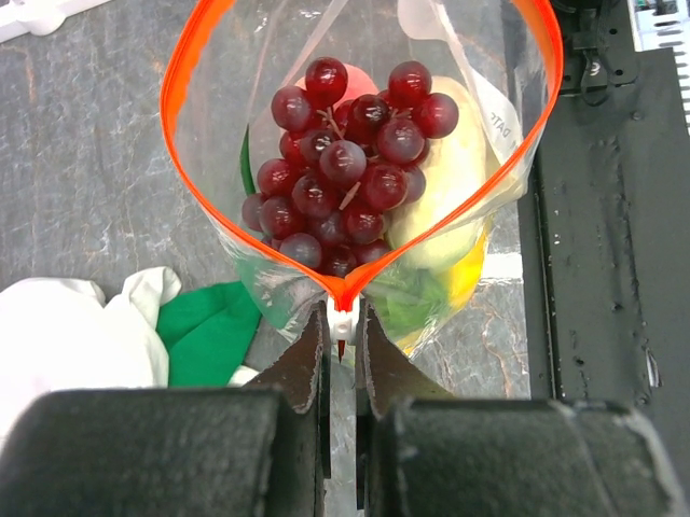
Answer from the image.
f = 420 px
Q1. Length of the straight line joining the spot at pixel (53, 276) and the spot at pixel (556, 312), in millimetres?
A1. Around 484 millimetres

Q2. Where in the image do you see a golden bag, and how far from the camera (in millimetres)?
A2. I can't answer that: there isn't a golden bag in the photo.

Q3. What's the spatial distance between the spot at pixel (663, 158) and the spot at pixel (668, 22), in millimetres?
A3. Around 128 millimetres

Q4. Tell me how far into the scene the slider sits, measured from the camera. Answer in millimetres.
A4. Around 126 millimetres

